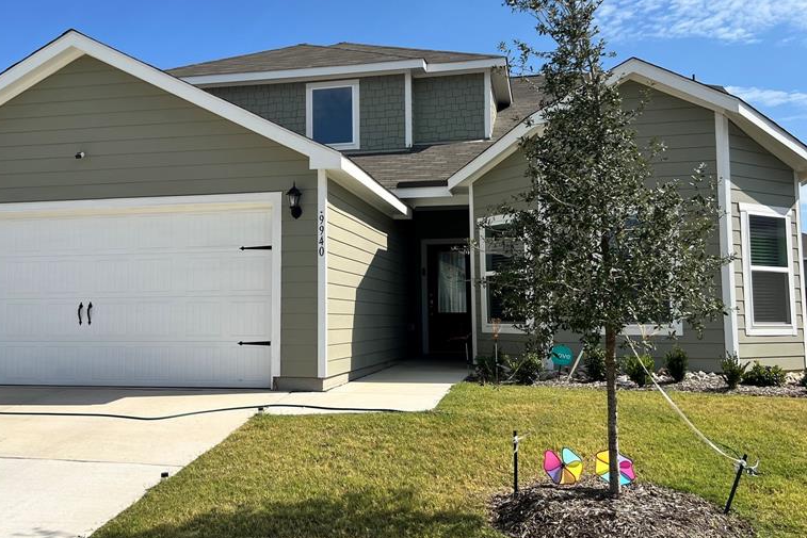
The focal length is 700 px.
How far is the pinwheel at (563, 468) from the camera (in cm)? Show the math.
Opposite edges: (542, 466), (584, 466)
True span: about 27.4 cm
Span in pixels = 584 - 542 = 42 px
Depth = focal length * true span / span in pixels = 700 * 27.4 / 42 = 456.7 cm
